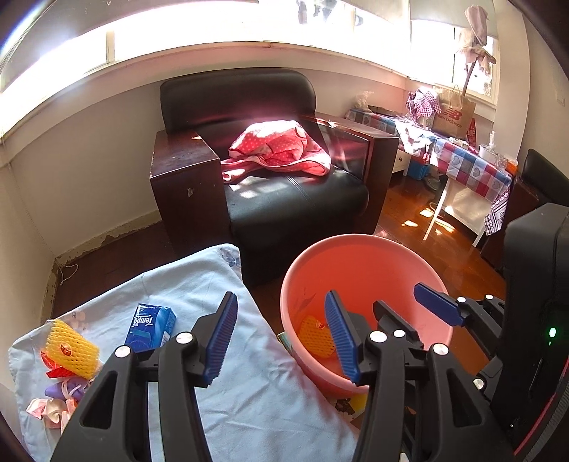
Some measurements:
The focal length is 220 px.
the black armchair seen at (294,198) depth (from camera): 70.7 centimeters
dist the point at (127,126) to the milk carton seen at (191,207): not in view
